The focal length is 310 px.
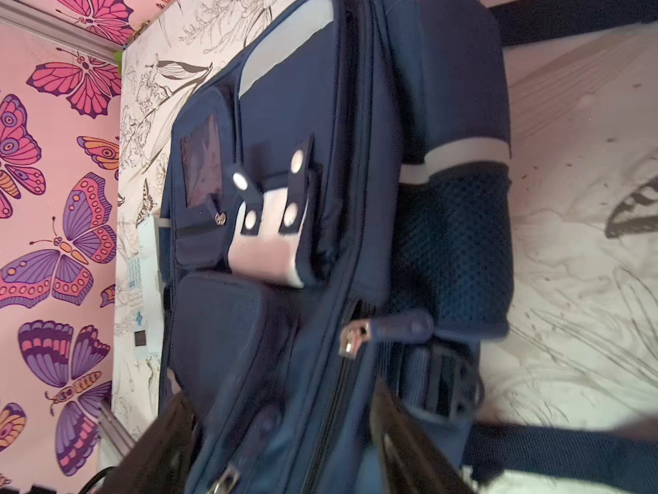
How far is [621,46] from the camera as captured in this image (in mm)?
179

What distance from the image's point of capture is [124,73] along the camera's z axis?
563 millimetres

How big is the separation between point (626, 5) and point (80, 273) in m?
0.809

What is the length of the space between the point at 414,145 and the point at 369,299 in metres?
0.067

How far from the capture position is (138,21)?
528 mm

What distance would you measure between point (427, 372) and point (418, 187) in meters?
0.074

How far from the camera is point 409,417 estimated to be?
3.35 inches

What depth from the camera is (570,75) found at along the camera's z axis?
0.190 meters

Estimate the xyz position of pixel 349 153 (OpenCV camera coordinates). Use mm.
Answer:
(8, -42, 150)

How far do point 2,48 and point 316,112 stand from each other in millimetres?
713

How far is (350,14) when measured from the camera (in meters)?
0.153

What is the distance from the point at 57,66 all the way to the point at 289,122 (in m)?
0.682

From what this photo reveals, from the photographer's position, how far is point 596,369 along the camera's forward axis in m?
0.190

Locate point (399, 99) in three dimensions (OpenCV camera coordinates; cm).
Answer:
(3.1, -6.3, 14.6)

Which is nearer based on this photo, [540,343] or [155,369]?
[540,343]

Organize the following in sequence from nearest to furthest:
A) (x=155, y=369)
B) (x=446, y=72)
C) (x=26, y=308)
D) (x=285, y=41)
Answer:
(x=446, y=72) < (x=285, y=41) < (x=155, y=369) < (x=26, y=308)

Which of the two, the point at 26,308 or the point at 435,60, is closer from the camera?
the point at 435,60

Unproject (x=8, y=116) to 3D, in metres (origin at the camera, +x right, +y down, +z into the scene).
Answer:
(-0.590, -0.226, 0.478)

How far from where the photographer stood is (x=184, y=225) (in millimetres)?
310

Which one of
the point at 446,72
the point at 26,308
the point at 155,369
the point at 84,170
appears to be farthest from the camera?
the point at 84,170

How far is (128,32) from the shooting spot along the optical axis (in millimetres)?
557

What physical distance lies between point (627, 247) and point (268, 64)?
22.0 cm

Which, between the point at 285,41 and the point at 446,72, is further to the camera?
the point at 285,41
